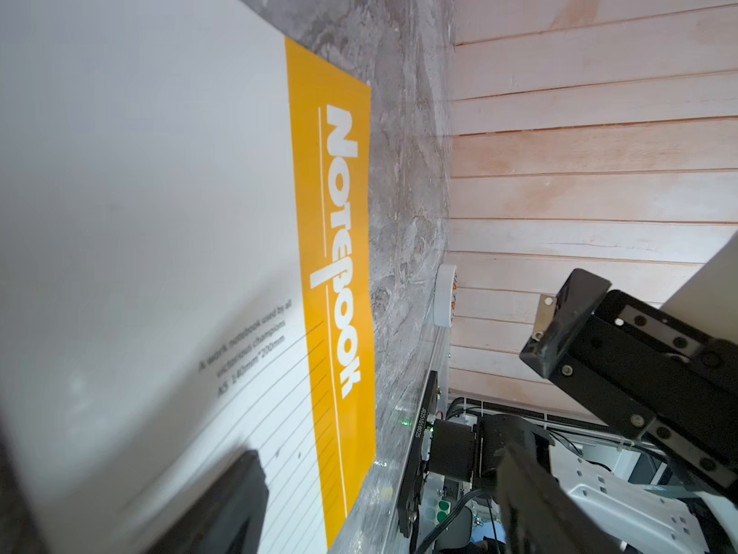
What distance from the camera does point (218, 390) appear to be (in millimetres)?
86

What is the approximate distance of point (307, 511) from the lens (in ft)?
0.449

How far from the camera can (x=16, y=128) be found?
4.8 centimetres

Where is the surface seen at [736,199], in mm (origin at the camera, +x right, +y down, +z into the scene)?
(543, -108, 436)

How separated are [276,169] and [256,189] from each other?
0.012 m

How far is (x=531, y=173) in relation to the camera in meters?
0.508

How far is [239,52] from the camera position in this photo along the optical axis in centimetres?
8.4

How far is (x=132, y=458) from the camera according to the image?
66 millimetres

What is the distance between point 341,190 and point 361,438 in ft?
0.464

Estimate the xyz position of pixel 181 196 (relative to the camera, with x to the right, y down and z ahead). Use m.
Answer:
(-0.042, -0.017, 0.072)

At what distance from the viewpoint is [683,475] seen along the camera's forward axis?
0.538 ft

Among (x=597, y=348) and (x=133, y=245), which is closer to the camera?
(x=133, y=245)

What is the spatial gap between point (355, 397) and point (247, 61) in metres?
0.153

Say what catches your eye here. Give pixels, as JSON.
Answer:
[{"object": "yellow band", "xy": [335, 240]}]

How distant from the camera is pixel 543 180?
1.659 feet

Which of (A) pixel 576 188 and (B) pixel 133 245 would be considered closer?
(B) pixel 133 245
